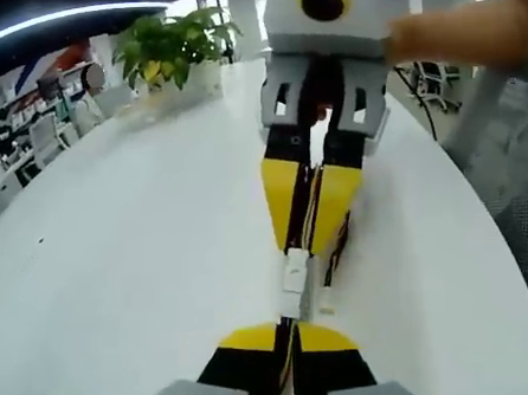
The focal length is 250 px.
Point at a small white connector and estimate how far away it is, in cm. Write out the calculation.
Location: (296, 263)
Opposite edges: (290, 317), (298, 248)
Apparent size = sqrt((298 - 290)^2 + (317 - 248)^2) = 69 px
True size ≈ 3.8 cm
Distance from the camera = focal length * true size / apparent size = 250 * 3.8 / 69 = 13.8 cm
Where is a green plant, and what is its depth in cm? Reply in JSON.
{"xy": [159, 49], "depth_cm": 49.4}
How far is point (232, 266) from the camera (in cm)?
18.7
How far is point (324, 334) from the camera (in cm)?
9.4
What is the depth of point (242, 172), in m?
0.296
